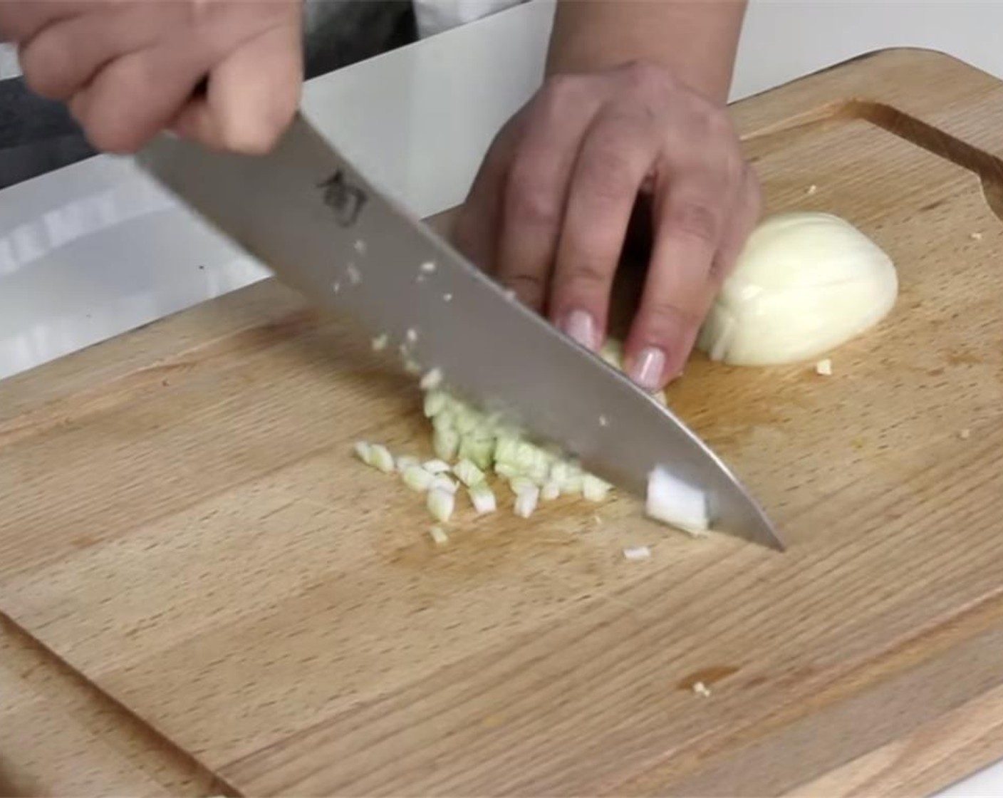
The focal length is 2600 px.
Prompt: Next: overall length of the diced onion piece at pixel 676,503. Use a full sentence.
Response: Taking its longest dimension, the diced onion piece at pixel 676,503 measures about 2.2 centimeters.

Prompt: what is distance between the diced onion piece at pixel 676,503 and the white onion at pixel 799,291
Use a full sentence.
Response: A straight line from the diced onion piece at pixel 676,503 to the white onion at pixel 799,291 would be 9.5 centimeters long.

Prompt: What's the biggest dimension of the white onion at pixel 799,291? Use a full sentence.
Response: Measured end to end, the white onion at pixel 799,291 is approximately 6.3 centimeters.

